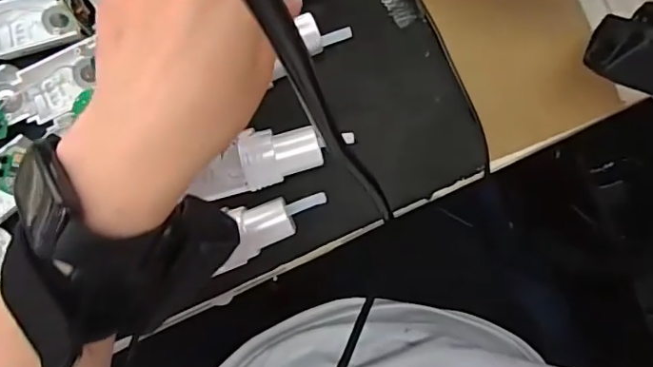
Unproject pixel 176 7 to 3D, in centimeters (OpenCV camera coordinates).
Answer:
(-5.6, -6.6, 18.8)

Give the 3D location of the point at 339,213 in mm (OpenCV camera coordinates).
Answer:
(6, 17, 325)

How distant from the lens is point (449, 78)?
323mm

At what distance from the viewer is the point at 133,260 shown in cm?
20.5

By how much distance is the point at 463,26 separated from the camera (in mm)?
332

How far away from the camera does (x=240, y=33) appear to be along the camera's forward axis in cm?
20.0

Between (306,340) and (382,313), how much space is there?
2.61 inches

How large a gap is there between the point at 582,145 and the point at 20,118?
0.477m

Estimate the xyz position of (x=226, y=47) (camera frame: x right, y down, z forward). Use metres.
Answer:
(-0.039, -0.052, 0.196)

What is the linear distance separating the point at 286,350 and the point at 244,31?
0.288 m

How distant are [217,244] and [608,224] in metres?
0.434

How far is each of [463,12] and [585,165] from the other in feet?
0.886

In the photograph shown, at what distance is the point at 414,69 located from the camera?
317 millimetres

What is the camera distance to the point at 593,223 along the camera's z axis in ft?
1.810

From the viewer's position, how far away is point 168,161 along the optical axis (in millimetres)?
190

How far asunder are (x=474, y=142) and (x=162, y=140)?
0.666ft

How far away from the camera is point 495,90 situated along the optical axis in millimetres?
338

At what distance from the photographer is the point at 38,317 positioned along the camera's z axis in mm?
188
